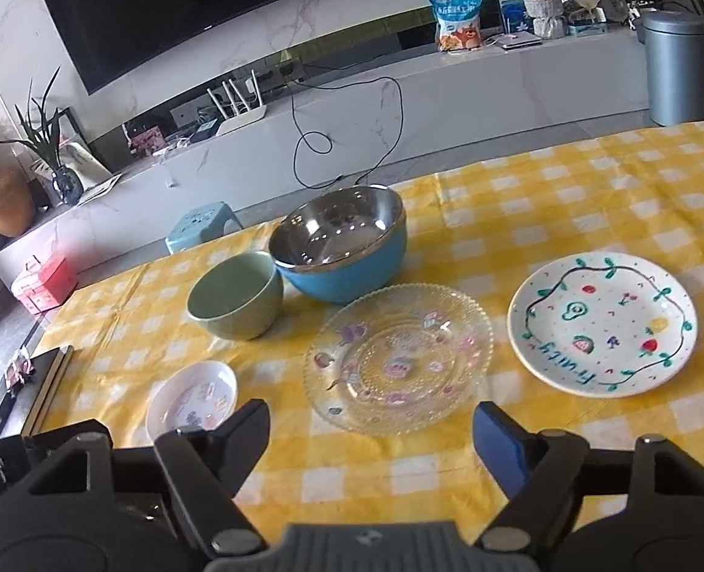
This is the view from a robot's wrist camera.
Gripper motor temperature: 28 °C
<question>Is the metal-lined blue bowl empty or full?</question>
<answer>The blue bowl is empty.</answer>
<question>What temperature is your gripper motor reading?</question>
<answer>My gripper motor is reading 28 °C.</answer>
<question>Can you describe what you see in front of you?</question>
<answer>I see bowls and decorated plates on a table with a yellow and white checked cloth, with a white router, a plant and a dark screen in the background and black gripper parts at the bottom.</answer>
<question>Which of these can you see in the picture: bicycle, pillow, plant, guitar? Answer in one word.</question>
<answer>Plant</answer>
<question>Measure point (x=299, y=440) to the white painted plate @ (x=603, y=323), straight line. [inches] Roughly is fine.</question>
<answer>9 in</answer>
